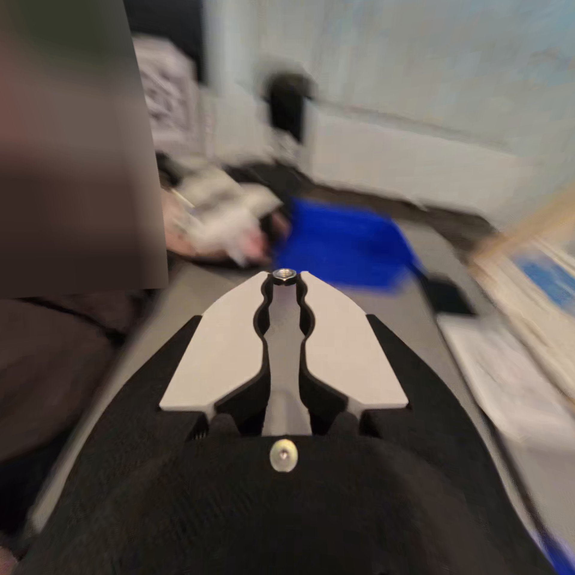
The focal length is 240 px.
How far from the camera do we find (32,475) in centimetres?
35.6

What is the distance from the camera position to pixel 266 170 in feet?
0.817

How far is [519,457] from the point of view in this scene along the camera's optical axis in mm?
362

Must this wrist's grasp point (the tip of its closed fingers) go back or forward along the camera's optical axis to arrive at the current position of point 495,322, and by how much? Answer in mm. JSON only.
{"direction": "forward", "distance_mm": 414}

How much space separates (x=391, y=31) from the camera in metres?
2.089

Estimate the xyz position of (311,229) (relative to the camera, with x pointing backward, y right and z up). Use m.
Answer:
(-0.666, 0.065, 0.159)

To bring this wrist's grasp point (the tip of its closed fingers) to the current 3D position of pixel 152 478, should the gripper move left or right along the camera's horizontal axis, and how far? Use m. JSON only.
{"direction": "left", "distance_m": 0.025}

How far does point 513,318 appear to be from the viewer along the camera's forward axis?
14.47 inches

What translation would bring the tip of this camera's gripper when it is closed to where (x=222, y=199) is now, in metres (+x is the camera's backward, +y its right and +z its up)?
(-0.075, -0.058, 0.074)

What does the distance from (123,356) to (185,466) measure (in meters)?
0.401

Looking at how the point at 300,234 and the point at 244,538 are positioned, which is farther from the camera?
the point at 300,234

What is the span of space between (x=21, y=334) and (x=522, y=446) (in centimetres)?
72.3

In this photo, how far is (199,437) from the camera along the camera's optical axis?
0.201 ft

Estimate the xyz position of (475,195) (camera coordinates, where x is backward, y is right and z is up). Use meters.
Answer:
(-2.934, 2.289, 1.124)

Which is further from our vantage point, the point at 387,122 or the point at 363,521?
the point at 387,122

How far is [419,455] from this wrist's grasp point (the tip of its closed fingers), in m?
0.106

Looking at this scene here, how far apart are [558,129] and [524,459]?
11.794 ft

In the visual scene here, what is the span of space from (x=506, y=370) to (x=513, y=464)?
0.166 meters

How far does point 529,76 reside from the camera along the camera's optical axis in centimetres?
221.9

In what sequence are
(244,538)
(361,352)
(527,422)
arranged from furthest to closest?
(527,422), (361,352), (244,538)

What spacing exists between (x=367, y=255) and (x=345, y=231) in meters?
0.092

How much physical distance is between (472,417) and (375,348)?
0.456 metres

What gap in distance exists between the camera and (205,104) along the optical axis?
6.857 feet

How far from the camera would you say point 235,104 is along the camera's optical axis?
2.427m

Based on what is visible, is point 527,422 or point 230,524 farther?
point 527,422

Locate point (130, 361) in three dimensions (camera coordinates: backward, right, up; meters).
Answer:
(-0.367, -0.238, -0.112)

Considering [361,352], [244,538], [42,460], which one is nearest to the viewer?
[244,538]
